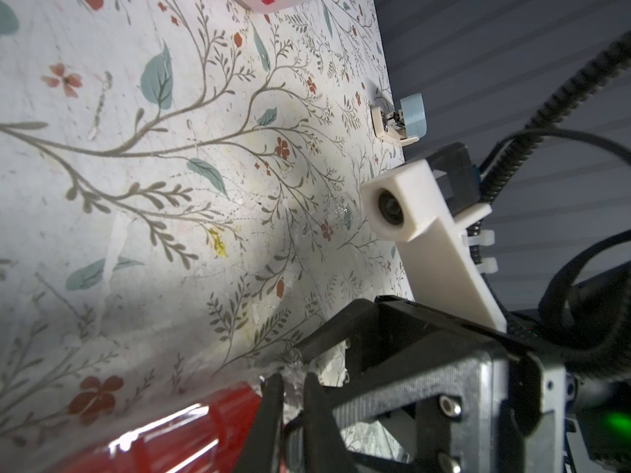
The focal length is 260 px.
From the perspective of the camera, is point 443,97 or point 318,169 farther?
point 443,97

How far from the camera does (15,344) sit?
6.7 centimetres

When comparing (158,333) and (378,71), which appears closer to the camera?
(158,333)

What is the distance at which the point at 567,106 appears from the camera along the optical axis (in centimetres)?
12.0

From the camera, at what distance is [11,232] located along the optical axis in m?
0.069

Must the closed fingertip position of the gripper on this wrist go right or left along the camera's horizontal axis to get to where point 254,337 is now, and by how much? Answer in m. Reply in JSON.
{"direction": "left", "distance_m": 0.026}

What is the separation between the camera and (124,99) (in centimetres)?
10.1

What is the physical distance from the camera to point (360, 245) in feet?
0.954

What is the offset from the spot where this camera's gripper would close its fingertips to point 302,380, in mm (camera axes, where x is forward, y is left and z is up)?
(40, -2, -18)

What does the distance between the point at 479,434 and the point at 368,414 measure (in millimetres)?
40

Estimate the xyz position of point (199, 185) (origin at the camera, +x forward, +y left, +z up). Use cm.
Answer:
(12.6, 5.7, 2.3)

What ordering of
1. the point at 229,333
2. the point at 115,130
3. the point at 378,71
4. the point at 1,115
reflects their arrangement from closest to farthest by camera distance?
the point at 1,115, the point at 115,130, the point at 229,333, the point at 378,71

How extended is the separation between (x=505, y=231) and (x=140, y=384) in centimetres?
63.3

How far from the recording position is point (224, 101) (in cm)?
14.9

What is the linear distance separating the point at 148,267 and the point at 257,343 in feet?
0.236

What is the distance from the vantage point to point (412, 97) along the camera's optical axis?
36.7 centimetres

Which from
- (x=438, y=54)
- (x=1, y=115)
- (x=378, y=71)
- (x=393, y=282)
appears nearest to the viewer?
(x=1, y=115)

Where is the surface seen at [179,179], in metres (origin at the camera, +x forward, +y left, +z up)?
(0.118, 0.063, 0.025)

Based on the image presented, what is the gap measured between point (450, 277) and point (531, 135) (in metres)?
0.068

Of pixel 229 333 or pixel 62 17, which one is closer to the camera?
pixel 62 17

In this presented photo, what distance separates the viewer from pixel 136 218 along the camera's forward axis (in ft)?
0.325

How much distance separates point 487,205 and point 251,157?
0.416 feet

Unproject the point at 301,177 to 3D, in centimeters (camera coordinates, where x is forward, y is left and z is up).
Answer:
(21.0, 1.2, 4.4)

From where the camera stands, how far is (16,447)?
65 millimetres

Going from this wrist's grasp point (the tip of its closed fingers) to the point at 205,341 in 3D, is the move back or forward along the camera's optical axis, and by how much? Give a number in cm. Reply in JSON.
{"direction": "forward", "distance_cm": 2.3}

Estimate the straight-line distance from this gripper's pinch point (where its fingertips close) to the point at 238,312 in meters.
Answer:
0.055

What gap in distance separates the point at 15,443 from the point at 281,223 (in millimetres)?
142
